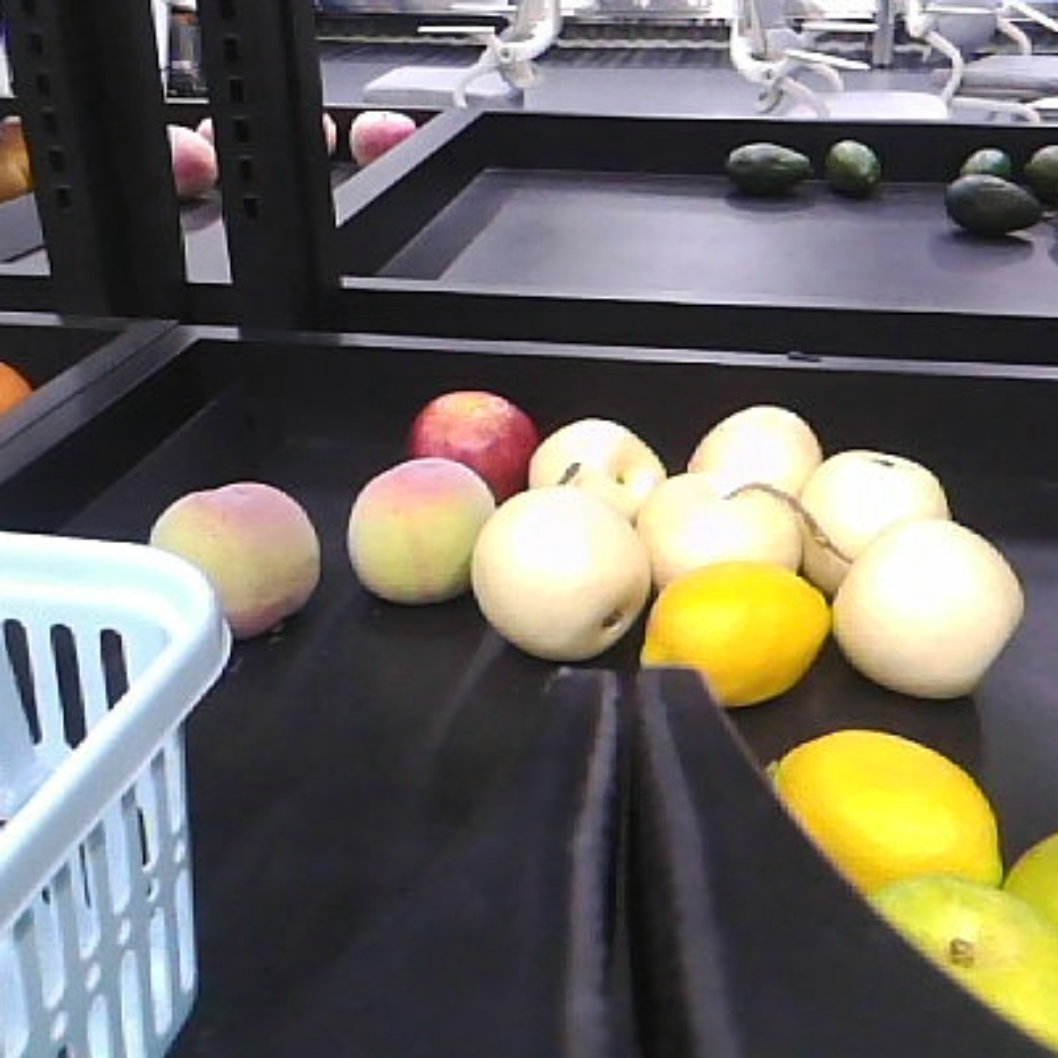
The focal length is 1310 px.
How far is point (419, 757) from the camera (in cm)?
57.0
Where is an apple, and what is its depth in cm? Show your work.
Location: (562, 580)
Endpoints: (497, 509), (621, 633)
Size in the image = sqrt((621 - 497)^2 + (633 - 509)^2) = 175 px
Real size: about 8.3 cm
Depth = focal length * real size / size in the image = 1310 * 8.3 / 175 = 62.1 cm
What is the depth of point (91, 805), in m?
0.319
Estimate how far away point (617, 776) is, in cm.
9.6
